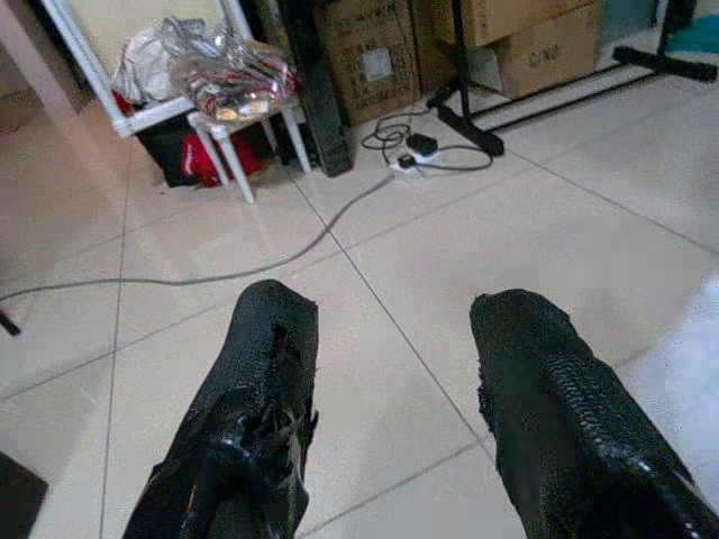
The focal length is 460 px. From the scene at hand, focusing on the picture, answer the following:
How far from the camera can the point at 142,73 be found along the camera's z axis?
54.69 inches

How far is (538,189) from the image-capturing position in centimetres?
102.6

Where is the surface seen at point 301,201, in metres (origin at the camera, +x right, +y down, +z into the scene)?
(-0.161, -0.170, 1.250)

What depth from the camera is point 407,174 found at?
121.6 cm

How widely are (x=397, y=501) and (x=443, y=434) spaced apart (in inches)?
4.48

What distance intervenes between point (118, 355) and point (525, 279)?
2.742 feet

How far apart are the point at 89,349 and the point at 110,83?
862 millimetres

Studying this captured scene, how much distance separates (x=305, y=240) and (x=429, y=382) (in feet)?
1.664

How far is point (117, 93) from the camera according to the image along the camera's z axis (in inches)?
55.34

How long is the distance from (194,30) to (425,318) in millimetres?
1033

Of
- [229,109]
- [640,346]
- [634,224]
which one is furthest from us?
[229,109]

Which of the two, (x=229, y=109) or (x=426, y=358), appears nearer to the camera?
(x=426, y=358)

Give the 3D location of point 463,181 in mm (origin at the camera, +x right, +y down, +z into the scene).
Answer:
(254, -203, 1127)

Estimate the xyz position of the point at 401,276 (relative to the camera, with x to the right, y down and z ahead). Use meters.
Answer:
(0.082, 0.026, 0.918)

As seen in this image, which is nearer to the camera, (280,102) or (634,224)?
(634,224)

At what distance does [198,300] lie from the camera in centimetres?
102.4

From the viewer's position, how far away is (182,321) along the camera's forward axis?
0.980 meters

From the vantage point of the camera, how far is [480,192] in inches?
42.33

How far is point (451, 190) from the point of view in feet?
3.637

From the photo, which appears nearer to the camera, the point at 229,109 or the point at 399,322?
the point at 399,322

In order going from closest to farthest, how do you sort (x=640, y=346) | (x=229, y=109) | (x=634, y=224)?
(x=640, y=346)
(x=634, y=224)
(x=229, y=109)

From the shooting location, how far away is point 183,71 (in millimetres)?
1193

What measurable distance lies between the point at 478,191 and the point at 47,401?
1.020 m
